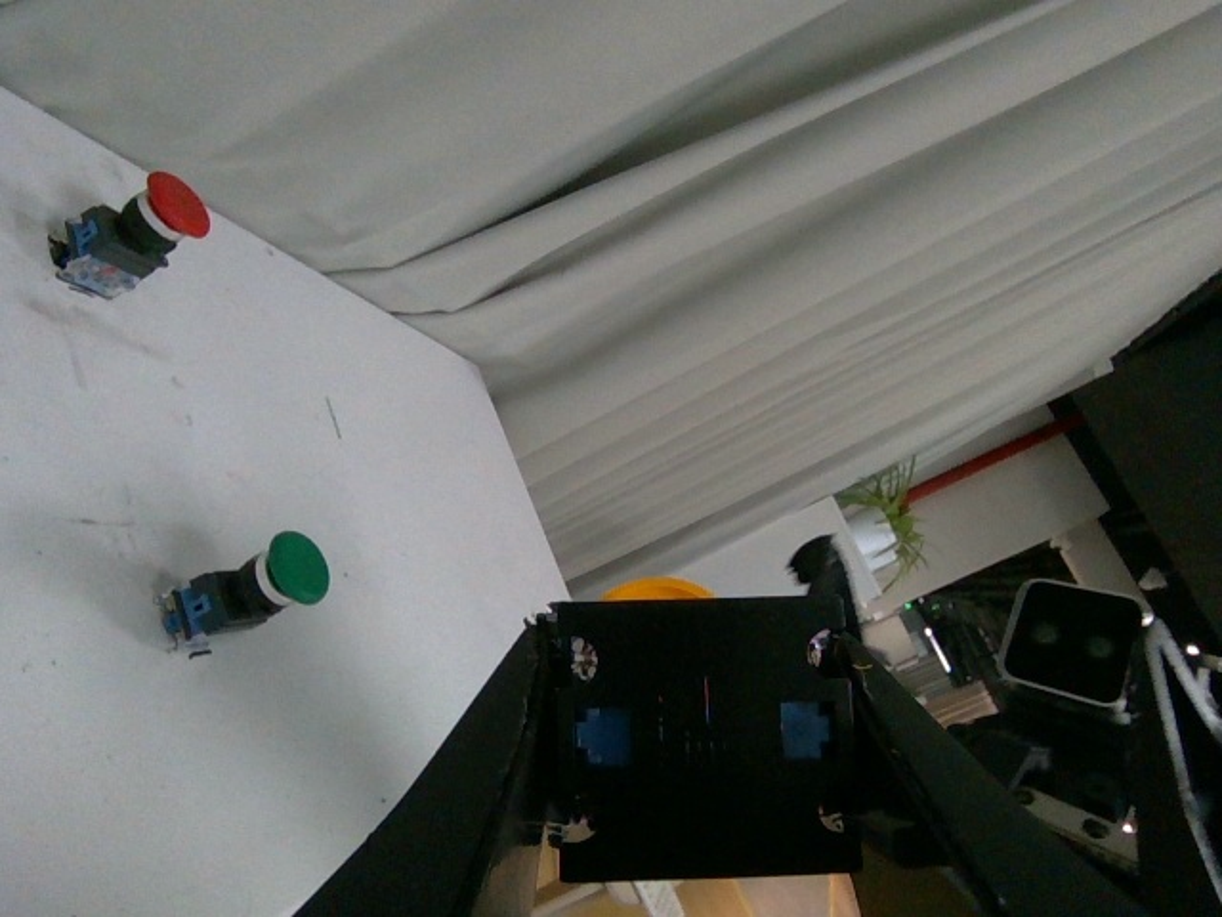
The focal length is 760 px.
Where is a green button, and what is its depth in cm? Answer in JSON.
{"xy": [298, 572], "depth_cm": 36.7}
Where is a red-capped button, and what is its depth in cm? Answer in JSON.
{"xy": [180, 209], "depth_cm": 40.6}
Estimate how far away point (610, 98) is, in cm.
58.4
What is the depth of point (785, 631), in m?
0.086
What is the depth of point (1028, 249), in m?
1.168
